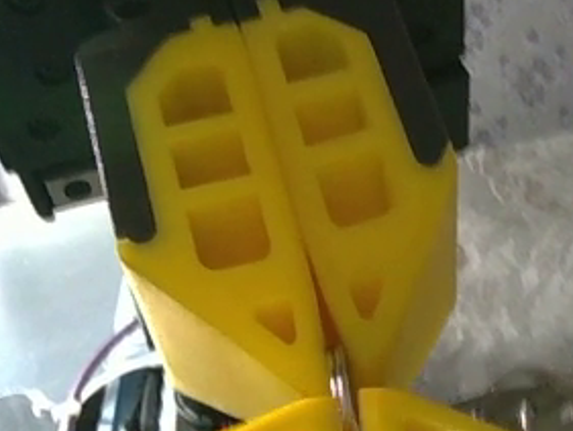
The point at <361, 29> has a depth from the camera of 12.7 cm.
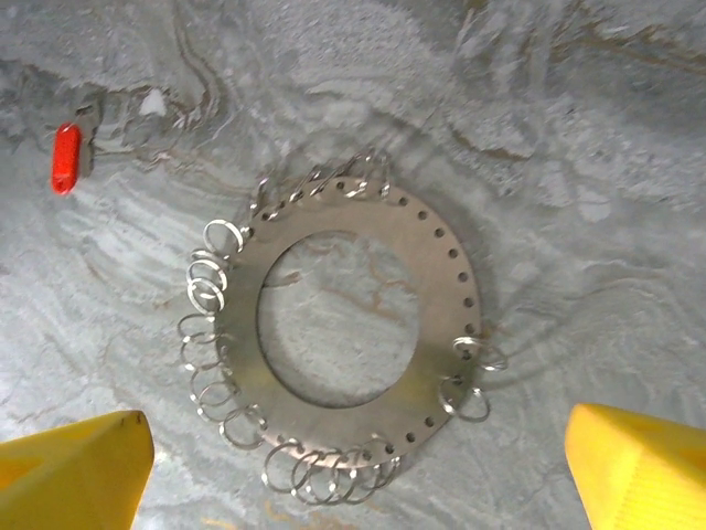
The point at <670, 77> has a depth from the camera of 17.2 cm.
